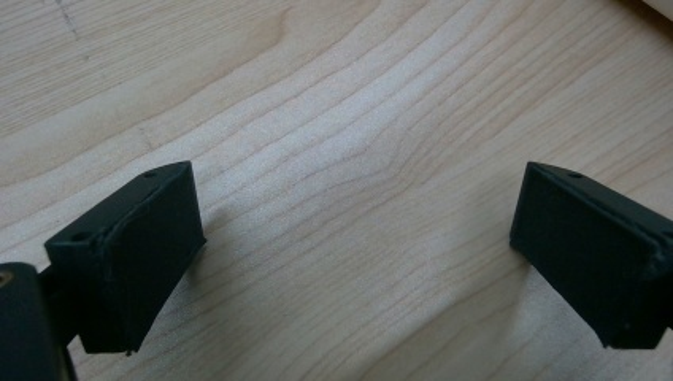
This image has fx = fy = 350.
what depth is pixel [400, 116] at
0.116 metres
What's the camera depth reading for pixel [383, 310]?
0.092 metres
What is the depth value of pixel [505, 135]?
0.114 metres
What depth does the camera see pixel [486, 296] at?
0.094 metres
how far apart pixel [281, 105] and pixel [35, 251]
0.083 metres
